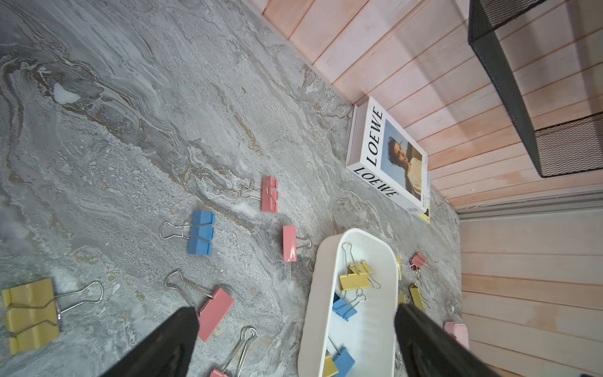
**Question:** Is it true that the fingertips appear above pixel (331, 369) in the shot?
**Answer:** yes

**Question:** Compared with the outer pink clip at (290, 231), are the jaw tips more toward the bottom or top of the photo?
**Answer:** bottom

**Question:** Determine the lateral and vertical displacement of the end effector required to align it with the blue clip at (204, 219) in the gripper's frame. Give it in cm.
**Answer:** 11.3 to the left, then 5.7 down

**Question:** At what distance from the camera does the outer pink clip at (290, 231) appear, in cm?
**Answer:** 32.1

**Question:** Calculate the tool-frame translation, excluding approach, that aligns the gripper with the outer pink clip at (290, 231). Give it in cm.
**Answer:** 0.9 to the left, then 10.5 down

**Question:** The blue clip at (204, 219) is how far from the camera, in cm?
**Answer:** 26.1

